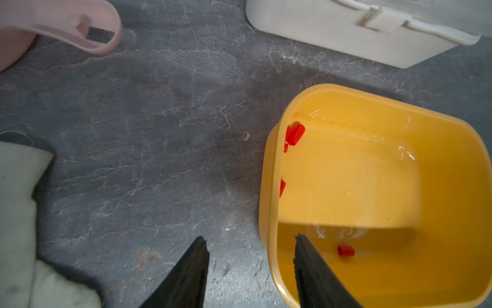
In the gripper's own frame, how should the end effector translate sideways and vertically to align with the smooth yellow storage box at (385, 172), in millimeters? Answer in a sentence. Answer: The in-plane displacement from the gripper axis to the smooth yellow storage box at (385, 172) amounts to 177 millimeters right and 37 millimeters down.
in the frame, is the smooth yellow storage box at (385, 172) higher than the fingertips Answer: Yes.
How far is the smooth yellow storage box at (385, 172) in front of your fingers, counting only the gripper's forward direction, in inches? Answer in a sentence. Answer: The smooth yellow storage box at (385, 172) lies ahead of the gripper tips, along the gripper axis, by 4.8 inches.
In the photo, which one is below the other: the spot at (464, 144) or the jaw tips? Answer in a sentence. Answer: The jaw tips appear below the spot at (464, 144) in the photo.
